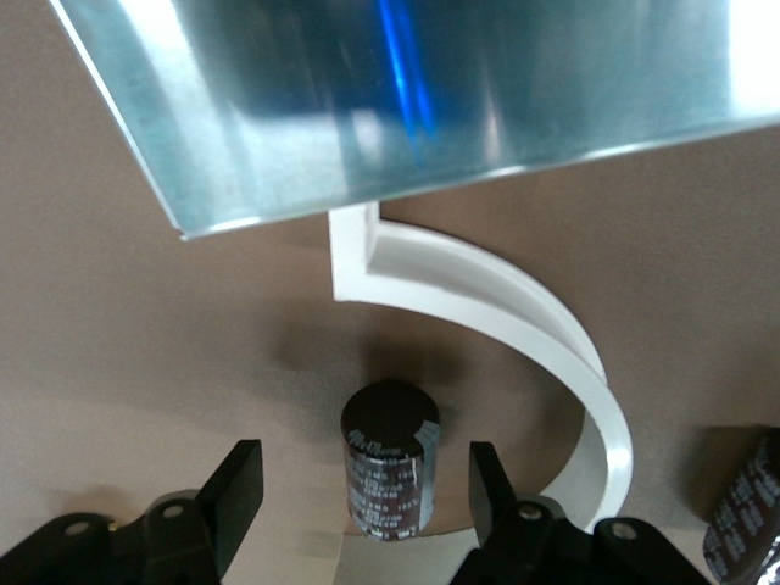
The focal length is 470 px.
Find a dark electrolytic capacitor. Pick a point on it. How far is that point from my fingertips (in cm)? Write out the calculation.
Where the fingertips would meet: pixel (364, 476), depth ≈ 16.4 cm
Dark electrolytic capacitor: pixel (391, 417), depth ≈ 14.2 cm
Ahead = object depth − fingertip depth = 14.2 − 16.4 = -2.2 cm
Right of the fingertips ≈ 1.0 cm
Down from the fingertips ≈ -2.6 cm
Straight-line distance = √(ahead² + right² + down²) = √((-2.2)² + 1.0² + (-2.6)²) = 3.5 cm
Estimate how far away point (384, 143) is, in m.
0.070
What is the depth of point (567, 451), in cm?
16.8
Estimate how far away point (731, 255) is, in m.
0.119
